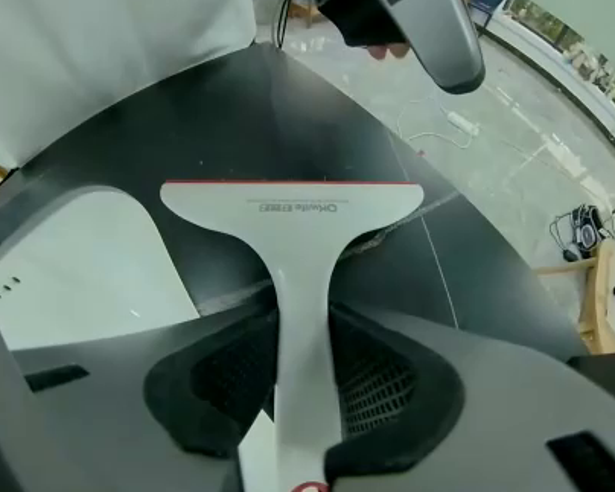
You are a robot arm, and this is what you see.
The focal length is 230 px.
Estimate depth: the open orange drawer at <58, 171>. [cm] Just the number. Not in the image
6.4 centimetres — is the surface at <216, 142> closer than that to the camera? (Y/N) N
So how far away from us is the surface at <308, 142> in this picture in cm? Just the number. 15.7
